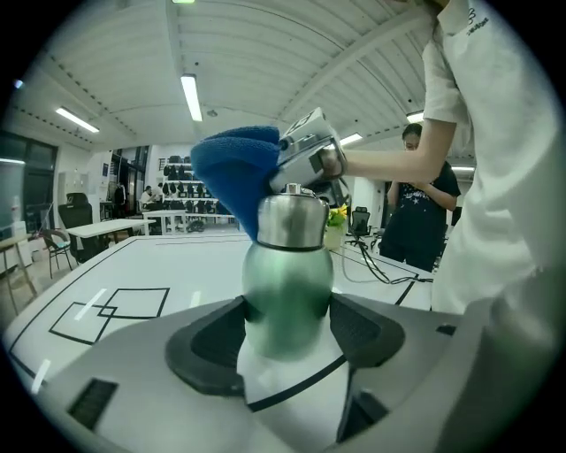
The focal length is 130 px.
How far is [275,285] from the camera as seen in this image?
0.225 ft

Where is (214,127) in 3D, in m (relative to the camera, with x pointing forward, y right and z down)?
(2.641, -1.785, -2.570)

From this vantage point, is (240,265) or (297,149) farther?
(240,265)

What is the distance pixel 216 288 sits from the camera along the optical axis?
0.599 feet

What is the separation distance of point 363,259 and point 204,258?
0.419m

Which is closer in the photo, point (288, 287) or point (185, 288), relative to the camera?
point (288, 287)

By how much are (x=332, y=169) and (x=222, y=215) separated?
3.552 m

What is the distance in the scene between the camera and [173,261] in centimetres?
24.0

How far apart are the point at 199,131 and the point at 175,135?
69.9 cm

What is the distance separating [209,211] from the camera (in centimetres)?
309.7

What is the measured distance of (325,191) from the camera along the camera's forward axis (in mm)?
190

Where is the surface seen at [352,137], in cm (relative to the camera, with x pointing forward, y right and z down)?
(224.5, 137.9, -189.3)

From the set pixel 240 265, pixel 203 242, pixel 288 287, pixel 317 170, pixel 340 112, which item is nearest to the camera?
pixel 288 287

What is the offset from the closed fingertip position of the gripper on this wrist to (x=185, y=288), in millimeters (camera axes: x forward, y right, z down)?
(54, -159, 37)

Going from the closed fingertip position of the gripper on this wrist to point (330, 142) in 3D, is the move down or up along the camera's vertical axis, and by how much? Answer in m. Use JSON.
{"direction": "up", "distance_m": 0.170}

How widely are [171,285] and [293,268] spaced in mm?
217

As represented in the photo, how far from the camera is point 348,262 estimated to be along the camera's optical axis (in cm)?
32.7

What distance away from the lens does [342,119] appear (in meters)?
2.151

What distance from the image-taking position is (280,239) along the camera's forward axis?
0.230ft

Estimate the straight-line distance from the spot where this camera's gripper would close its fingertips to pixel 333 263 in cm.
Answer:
24.7

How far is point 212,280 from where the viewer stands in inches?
7.97

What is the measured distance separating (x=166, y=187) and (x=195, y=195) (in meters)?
0.732

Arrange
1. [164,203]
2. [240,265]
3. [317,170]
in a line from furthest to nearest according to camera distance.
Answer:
1. [164,203]
2. [240,265]
3. [317,170]

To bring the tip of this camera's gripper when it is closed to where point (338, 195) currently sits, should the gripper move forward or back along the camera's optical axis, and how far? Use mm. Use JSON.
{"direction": "forward", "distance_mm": 86}

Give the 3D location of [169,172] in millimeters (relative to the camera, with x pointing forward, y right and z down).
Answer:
(2404, -2724, -1332)

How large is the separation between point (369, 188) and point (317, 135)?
5311 mm

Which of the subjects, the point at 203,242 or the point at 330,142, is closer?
the point at 330,142
